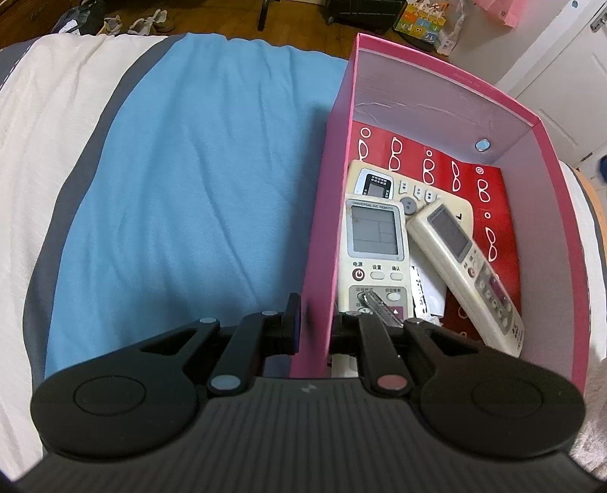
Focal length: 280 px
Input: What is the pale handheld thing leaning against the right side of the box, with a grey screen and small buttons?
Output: It is a remote control, probably for an air conditioner.
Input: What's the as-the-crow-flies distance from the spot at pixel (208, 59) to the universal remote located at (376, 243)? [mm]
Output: 283 millimetres
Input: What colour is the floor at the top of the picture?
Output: Brown
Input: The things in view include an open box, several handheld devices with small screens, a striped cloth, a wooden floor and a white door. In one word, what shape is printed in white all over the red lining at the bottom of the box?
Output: Glasses
